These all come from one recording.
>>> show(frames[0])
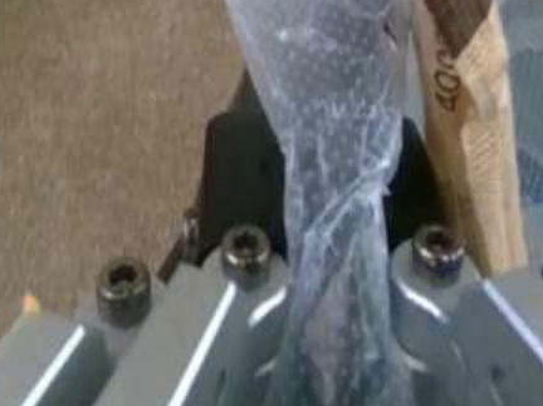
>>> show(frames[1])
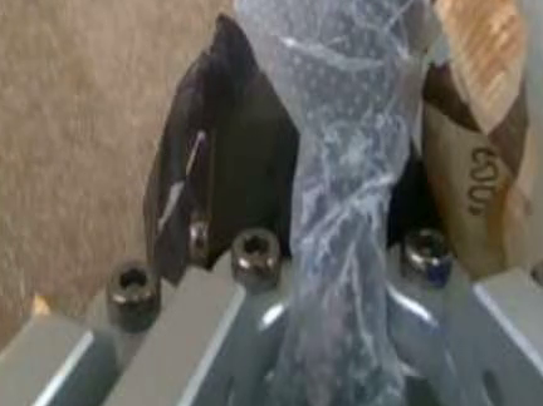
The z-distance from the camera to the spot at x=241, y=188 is 0.114 m.
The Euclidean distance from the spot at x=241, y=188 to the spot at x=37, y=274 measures 0.295 m.
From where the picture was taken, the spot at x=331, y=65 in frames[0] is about 0.103 m away.
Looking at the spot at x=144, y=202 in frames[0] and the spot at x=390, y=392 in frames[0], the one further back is the spot at x=144, y=202 in frames[0].
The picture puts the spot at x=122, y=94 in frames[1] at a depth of 0.451 m.
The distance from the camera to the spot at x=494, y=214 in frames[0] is 0.106 m.
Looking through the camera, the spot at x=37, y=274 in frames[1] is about 0.372 m away.
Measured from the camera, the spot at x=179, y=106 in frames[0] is 0.551 m away.
